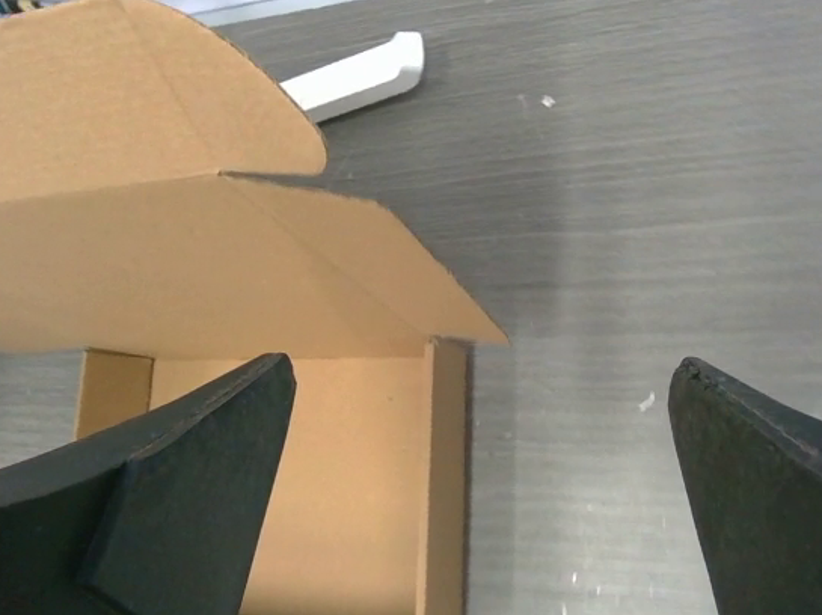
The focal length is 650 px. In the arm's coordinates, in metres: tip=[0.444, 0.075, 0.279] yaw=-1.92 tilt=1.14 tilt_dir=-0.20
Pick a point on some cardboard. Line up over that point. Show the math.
Cardboard: pixel (71, 125)
Spot straight below the gripper: (611, 422)
Gap right in the picture ~ -0.133 m
Gap up in the picture ~ 0.081 m
Picture right, in the arm's axes = (cos(yaw), sin(yaw)) = (cos(-1.92), sin(-1.92)) = (-0.342, -0.940)
Picture up, in the arm's axes = (-sin(yaw), cos(yaw)) = (0.940, -0.342)
Move = gap right * picture right + gap up * picture up = -0.133 * (-0.342, -0.940) + 0.081 * (0.940, -0.342) = (0.122, 0.097) m
Target = tip + move = (0.444, 0.075) + (0.122, 0.097) = (0.566, 0.172) m
Length of the move = sqrt(0.122**2 + 0.097**2) = 0.156 m
Already lined up (within 0.02 m)? 0.156 >= 0.02, so no
